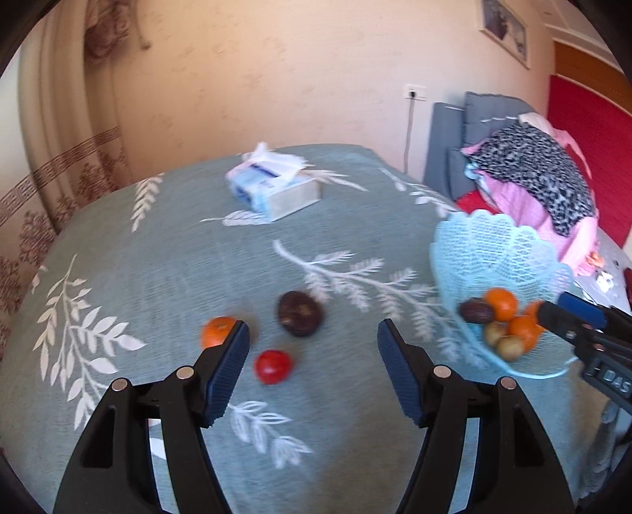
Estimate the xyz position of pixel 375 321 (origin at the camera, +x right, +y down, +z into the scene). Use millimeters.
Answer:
(58, 56, 217)

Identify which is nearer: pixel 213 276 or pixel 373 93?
pixel 213 276

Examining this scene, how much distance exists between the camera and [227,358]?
0.085 meters

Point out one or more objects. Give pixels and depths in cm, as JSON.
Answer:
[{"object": "tissue box", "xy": [273, 190], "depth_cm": 30.5}, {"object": "teal leaf-patterned tablecloth", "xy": [158, 257], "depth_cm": 27.4}, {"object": "small red tomato", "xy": [273, 366], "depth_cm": 16.3}, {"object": "dark passion fruit", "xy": [300, 313], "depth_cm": 19.8}, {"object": "light blue lattice fruit basket", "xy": [494, 245], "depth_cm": 25.2}]

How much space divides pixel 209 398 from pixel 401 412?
0.498 ft

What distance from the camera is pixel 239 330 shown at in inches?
4.10

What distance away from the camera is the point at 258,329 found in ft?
0.691

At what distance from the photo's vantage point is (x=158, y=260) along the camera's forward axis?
27.1 centimetres

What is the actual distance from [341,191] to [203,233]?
0.229 meters

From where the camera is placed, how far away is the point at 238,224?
0.324 m

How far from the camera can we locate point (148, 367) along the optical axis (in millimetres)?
170

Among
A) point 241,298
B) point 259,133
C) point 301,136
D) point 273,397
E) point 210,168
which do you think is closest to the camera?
point 273,397

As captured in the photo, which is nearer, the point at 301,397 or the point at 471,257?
the point at 301,397

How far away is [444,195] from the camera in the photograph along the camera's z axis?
1.367 m

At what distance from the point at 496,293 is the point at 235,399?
25.9 cm

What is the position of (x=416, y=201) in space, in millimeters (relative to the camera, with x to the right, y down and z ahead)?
(175, -102, 377)

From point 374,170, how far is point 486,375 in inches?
16.43

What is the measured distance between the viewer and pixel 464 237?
0.828ft
